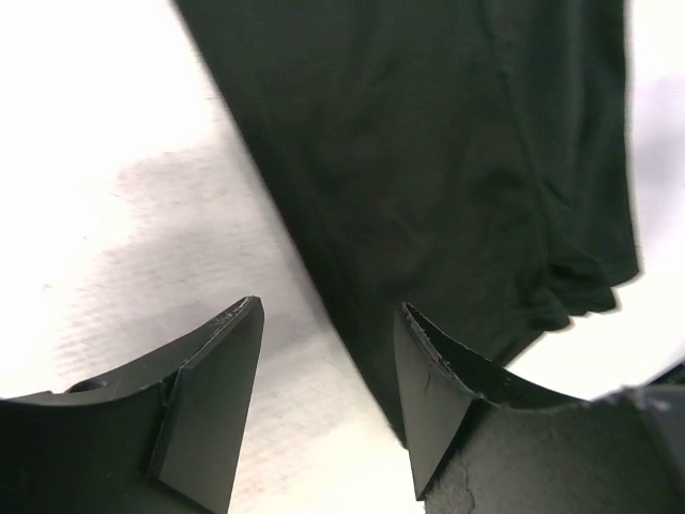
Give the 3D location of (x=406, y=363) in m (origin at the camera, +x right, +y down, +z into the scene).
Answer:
(0.019, 0.029, 0.122)

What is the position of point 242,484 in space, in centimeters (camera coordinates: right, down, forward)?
(-4.4, 10.0, 18.7)

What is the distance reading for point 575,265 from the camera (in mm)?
248

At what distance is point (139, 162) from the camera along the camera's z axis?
14.4 cm

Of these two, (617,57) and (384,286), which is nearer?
(384,286)

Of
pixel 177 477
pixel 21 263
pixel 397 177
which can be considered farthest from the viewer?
pixel 397 177

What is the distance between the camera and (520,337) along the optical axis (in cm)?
24.6

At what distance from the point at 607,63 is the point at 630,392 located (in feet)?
0.89

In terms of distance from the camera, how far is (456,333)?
0.22 metres

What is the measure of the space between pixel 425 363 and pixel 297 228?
95mm

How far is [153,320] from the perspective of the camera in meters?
0.16

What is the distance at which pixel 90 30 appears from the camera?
5.14 inches

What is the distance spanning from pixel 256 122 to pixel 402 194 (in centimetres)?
7.3

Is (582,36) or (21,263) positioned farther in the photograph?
(582,36)

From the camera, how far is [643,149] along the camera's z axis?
0.27 m

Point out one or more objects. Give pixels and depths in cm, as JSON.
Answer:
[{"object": "black cloth", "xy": [428, 161], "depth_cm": 19.6}]

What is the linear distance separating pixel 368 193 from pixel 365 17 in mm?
70

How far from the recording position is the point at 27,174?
13.0 cm
